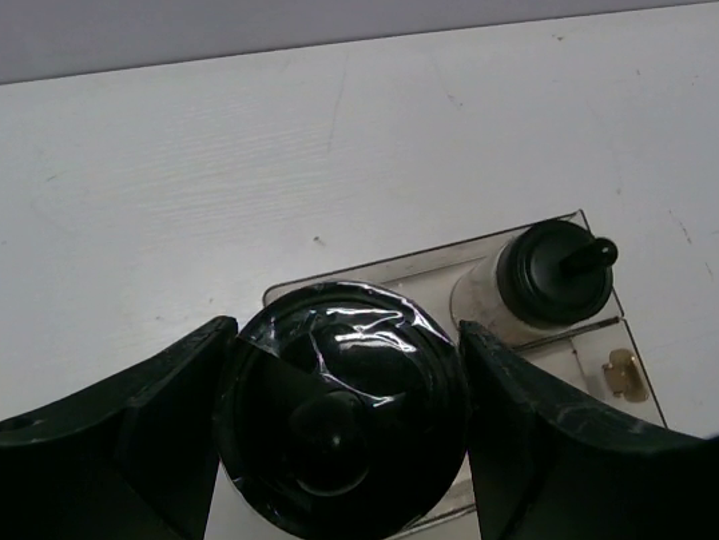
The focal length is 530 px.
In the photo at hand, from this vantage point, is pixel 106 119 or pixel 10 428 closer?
pixel 10 428

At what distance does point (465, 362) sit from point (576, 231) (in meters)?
0.204

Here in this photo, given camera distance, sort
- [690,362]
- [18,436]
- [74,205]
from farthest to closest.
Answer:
[690,362] → [74,205] → [18,436]

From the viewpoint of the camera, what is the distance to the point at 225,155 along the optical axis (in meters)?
0.404

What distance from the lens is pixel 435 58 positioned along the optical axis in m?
0.458

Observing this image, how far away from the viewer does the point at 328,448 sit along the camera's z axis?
10.6 cm

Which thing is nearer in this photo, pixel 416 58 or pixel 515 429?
pixel 515 429

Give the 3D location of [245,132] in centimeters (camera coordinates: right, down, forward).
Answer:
(-8.9, -10.7, 41.1)

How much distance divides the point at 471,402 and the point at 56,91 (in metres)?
0.410

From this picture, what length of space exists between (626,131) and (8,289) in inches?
20.10

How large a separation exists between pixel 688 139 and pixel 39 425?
552 mm

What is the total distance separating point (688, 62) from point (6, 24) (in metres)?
0.581

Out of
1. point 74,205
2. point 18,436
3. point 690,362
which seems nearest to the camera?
point 18,436

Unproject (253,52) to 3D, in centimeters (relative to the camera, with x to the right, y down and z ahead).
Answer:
(-8.9, -18.3, 44.2)

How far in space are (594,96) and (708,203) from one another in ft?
0.459

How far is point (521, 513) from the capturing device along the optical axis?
0.274ft

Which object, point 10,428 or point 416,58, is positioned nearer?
point 10,428

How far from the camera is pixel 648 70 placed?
0.493 meters

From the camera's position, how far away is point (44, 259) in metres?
0.362

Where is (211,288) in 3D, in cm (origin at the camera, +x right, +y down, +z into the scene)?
(-10.5, 1.3, 37.5)

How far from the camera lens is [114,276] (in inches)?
14.44

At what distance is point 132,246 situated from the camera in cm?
37.4

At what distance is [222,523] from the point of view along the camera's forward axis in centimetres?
33.5
